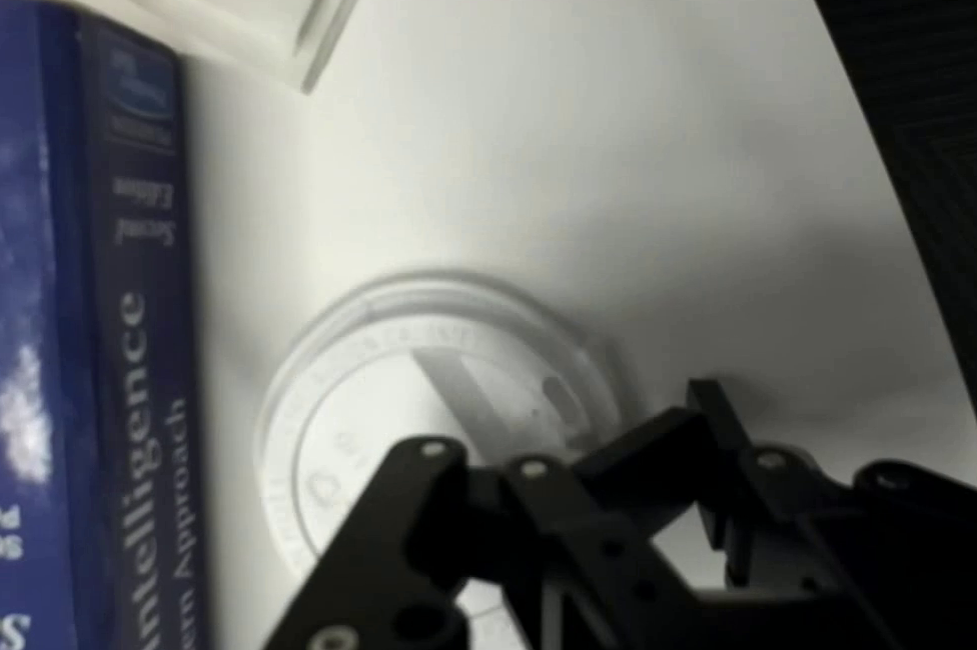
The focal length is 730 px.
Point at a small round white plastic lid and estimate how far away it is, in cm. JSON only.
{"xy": [436, 356], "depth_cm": 16.2}
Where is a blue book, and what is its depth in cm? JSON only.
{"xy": [54, 593], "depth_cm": 13.4}
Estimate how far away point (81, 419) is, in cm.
13.3
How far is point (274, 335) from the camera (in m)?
0.172
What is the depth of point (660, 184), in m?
0.169
